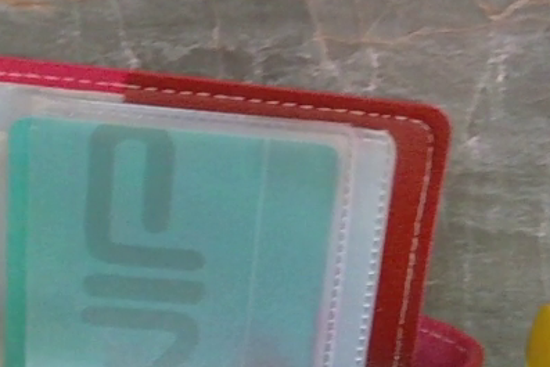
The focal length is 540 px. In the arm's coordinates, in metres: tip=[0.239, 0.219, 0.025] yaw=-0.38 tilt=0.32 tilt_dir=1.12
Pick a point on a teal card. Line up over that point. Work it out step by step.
Teal card: pixel (171, 248)
Where the gripper would land: (259, 324)
Offset right in the picture ≈ -0.015 m
Offset up in the picture ≈ 0.014 m
Picture right, in the arm's axes = (cos(yaw), sin(yaw)) = (cos(-0.38), sin(-0.38)) = (0.929, -0.371)
Picture up, in the arm's axes = (-sin(yaw), cos(yaw)) = (0.371, 0.929)
Move = offset right * picture right + offset up * picture up = -0.015 * (0.929, -0.371) + 0.014 * (0.371, 0.929) = (-0.009, 0.019) m
Goal = tip + move = (0.239, 0.219) + (-0.009, 0.019) = (0.230, 0.238) m
Distance to move = sqrt((-0.009)^2 + 0.019^2) = 0.021 m
Lined up before the move (within 0.02 m)? 0.021 >= 0.02, so no
